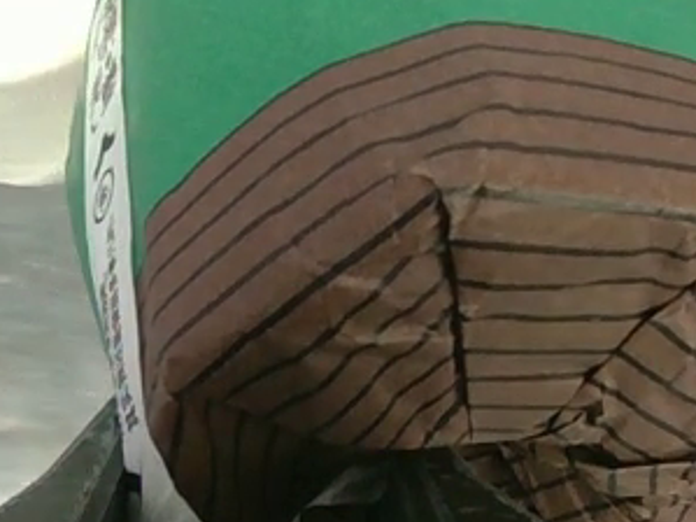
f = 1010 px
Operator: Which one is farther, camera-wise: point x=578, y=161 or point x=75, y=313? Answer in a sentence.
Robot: Point x=75, y=313 is farther.
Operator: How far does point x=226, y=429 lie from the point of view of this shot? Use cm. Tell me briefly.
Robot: Somewhere near 10.2cm.
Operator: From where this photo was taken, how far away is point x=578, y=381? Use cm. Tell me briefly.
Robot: 10.9cm, roughly.
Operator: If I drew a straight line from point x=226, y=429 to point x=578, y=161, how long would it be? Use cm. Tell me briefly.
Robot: Around 4.3cm, point to point.
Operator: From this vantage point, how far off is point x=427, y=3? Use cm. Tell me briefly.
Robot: 11.3cm.
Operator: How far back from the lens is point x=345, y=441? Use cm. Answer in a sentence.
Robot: It's roughly 10.7cm from the lens.
